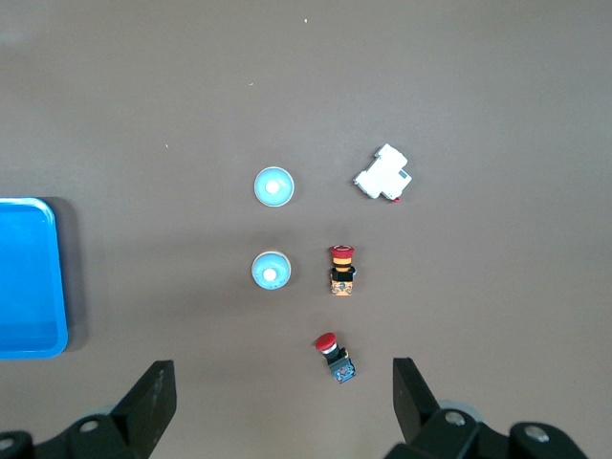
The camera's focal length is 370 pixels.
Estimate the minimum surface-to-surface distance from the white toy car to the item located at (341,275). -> approximately 0.083 m
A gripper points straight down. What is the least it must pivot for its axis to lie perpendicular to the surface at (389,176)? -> approximately 1°
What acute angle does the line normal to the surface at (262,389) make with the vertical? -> approximately 0°
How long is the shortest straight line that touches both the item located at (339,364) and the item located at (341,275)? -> approximately 0.069 m
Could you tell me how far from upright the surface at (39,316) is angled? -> approximately 90°
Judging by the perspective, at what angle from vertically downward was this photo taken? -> approximately 7°
